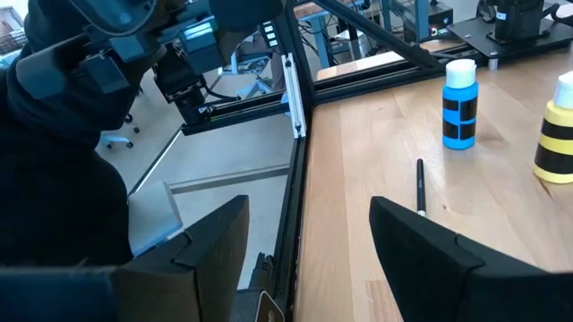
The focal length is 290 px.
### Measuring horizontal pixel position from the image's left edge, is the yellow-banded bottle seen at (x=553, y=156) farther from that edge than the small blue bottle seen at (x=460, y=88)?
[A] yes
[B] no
[A] yes

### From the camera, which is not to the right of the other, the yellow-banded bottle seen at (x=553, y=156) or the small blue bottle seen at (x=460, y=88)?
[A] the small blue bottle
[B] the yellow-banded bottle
[A] the small blue bottle

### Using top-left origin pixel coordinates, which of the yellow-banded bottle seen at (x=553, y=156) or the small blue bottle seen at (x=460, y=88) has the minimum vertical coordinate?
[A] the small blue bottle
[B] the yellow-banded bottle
[A] the small blue bottle

